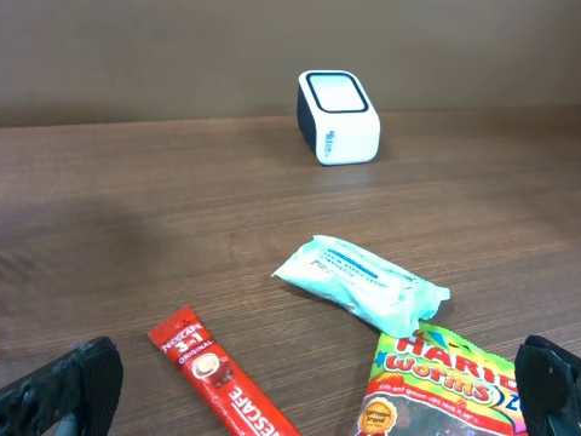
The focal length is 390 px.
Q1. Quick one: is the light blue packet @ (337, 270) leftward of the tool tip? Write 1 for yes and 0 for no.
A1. 0

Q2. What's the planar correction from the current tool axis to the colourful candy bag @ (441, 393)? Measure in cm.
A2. Right by 7.3 cm, down by 12.9 cm

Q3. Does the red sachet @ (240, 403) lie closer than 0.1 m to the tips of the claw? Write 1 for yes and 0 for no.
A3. 0

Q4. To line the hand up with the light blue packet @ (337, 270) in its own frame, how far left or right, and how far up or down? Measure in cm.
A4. Right by 1.2 cm, down by 10.8 cm

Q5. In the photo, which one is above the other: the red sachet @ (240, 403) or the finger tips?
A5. The finger tips

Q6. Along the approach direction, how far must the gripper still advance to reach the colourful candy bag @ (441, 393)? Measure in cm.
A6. 9.8 cm

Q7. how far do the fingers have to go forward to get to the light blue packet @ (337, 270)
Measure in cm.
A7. 20.0 cm

